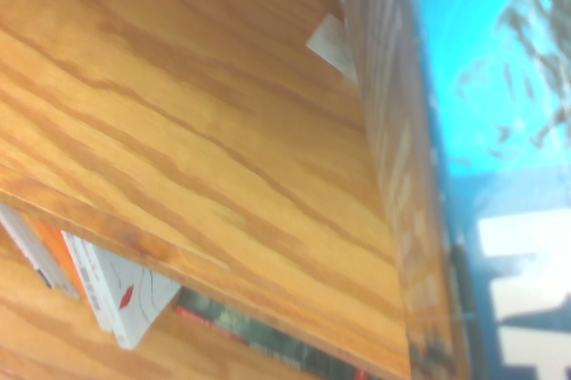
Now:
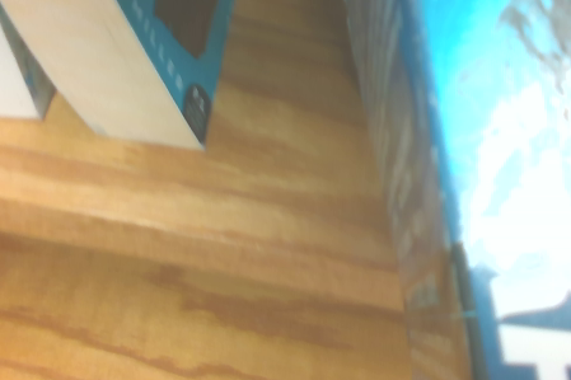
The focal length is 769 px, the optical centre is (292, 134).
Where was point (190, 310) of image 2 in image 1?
[108, 32]
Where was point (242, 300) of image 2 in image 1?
[162, 41]
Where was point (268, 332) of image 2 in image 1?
[180, 76]
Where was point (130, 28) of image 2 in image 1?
out of view
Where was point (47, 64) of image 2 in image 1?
out of view
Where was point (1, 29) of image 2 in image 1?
out of view
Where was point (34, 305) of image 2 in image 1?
out of view
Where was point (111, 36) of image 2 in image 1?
out of view
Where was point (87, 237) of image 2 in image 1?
out of view
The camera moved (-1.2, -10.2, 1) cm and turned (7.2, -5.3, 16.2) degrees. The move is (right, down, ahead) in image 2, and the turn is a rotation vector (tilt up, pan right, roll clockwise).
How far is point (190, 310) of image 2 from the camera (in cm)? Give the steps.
Match in image 1: (108, 32)
Lens distortion: small
Corrected for the turn = (108, 32) rotated by (-7.2, 5.3, -16.2) degrees = (175, 173)
Disparity in y = 173 − 310 = -137 px
Pixels from centre = 173 − 134 = 39 px
Depth = (focal length × move down − pixels from centre × move ahead) / disparity = (769 × (-10.2) − 39 × 1) / (-137) = (-7843.8 − 39) / (-137) = -7882.8 / (-137) = 57.5 cm
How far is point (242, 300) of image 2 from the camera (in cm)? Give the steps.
Match in image 1: (162, 41)
Lens distortion: small
Corrected for the turn = (162, 41) rotated by (-7.2, 5.3, -16.2) degrees = (227, 167)
Disparity in y = 167 − 300 = -133 px
Pixels from centre = 167 − 134 = 33 px
Depth = (focal length × move down − pixels from centre × move ahead) / disparity = (769 × (-10.2) − 33 × 1) / (-133) = (-7843.8 − 33) / (-133) = -7876.8 / (-133) = 59.2 cm
